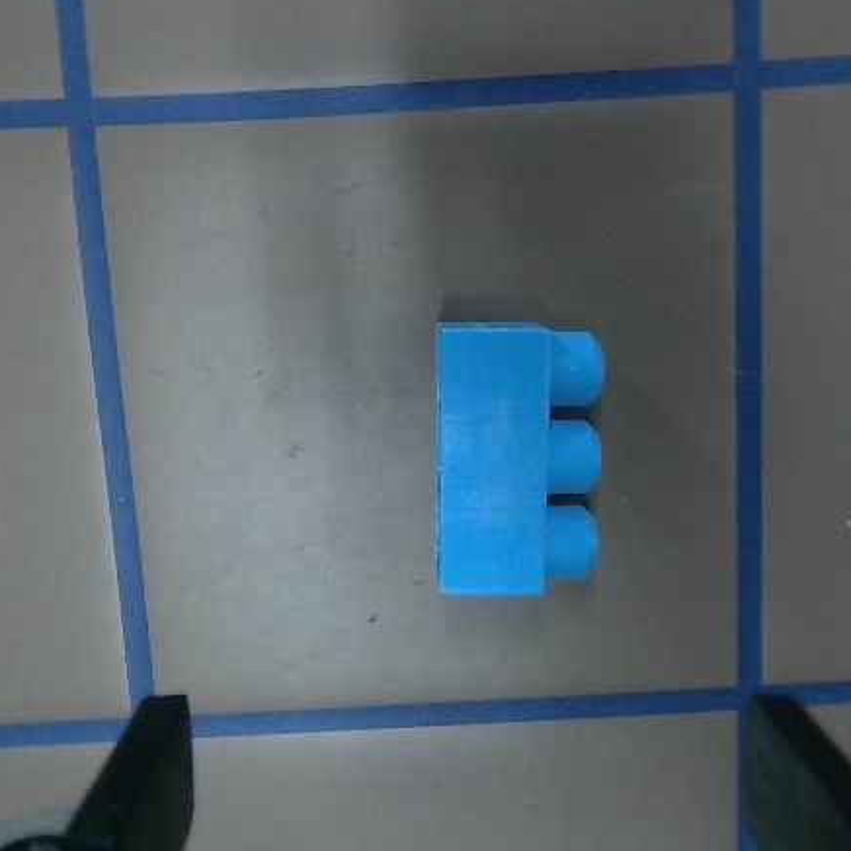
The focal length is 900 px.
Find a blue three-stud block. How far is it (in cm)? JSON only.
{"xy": [508, 455], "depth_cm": 31.4}
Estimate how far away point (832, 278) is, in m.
0.336
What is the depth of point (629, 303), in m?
0.338
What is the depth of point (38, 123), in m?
0.326
